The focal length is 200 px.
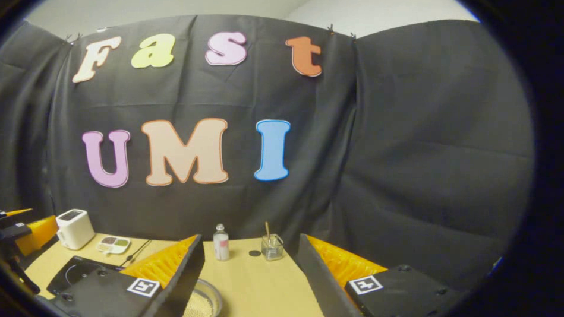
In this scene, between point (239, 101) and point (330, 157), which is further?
point (330, 157)

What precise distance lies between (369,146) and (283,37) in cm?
83.0

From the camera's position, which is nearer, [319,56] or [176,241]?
[176,241]

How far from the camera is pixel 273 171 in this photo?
91.7 cm

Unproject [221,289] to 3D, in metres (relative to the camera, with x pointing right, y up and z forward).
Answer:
(-0.182, -0.513, 0.482)

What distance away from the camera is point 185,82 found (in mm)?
735

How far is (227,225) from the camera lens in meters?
0.86

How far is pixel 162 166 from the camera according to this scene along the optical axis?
2.371 ft

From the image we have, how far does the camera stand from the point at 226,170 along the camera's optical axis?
84.0 centimetres

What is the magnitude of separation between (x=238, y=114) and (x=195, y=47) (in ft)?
1.56

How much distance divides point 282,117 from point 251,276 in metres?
0.80

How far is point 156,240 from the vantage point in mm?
747

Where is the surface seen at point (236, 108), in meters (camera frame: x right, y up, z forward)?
(-0.204, 0.263, 0.832)

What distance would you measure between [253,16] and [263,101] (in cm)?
65.2

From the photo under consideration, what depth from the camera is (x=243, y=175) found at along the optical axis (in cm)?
87.3

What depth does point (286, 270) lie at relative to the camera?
0.63 m
